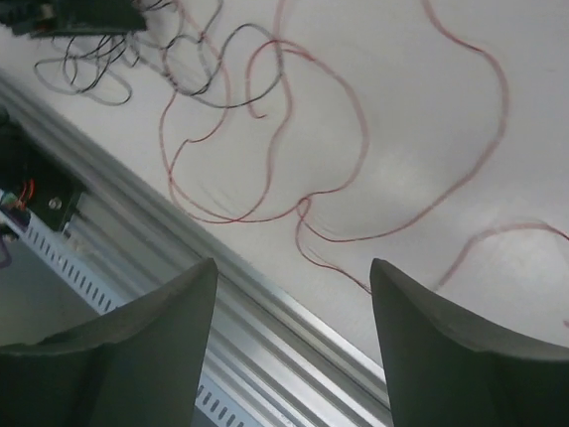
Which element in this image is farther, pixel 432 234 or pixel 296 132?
pixel 296 132

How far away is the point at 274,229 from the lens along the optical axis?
1.184 ft

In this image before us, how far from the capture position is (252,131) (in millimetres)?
360

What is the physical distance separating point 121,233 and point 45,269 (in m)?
0.136

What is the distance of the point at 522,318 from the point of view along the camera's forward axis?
11.51 inches

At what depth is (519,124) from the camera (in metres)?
0.281

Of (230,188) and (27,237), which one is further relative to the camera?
(27,237)

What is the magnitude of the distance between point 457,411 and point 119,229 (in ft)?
1.375

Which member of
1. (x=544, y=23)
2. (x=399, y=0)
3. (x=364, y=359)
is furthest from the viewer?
(x=364, y=359)

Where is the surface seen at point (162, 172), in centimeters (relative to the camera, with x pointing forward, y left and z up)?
(40.0, 12.6, 4.3)

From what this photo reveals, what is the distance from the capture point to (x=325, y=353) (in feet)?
1.158

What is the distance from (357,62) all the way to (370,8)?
42 millimetres

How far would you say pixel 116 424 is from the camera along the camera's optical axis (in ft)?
0.226

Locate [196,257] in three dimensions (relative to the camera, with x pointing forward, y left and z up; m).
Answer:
(0.396, 0.091, -0.044)

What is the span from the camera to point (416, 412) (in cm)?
9.1

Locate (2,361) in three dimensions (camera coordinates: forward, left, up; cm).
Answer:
(4.3, 3.1, -1.6)

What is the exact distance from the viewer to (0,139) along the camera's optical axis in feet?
1.414

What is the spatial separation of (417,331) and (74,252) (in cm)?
45.9

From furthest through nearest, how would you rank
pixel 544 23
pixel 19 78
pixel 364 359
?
1. pixel 19 78
2. pixel 364 359
3. pixel 544 23

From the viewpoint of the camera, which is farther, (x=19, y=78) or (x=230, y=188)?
(x=19, y=78)

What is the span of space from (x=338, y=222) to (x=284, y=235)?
52mm

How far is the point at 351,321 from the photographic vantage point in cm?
34.2

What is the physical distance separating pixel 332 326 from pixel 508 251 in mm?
160
